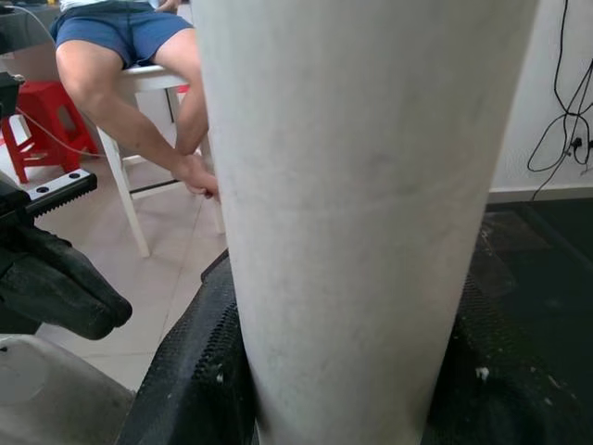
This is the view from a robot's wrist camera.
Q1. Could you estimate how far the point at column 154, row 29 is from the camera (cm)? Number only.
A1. 104.8

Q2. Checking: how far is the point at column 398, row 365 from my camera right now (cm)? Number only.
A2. 5.5

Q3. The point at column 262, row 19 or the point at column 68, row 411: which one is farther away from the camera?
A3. point at column 68, row 411

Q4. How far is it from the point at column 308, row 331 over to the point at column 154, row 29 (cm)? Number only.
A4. 120.5

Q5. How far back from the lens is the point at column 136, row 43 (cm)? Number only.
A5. 108.6

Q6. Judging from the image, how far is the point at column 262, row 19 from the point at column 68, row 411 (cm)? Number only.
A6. 35.9

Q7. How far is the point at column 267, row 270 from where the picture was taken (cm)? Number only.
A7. 5.1

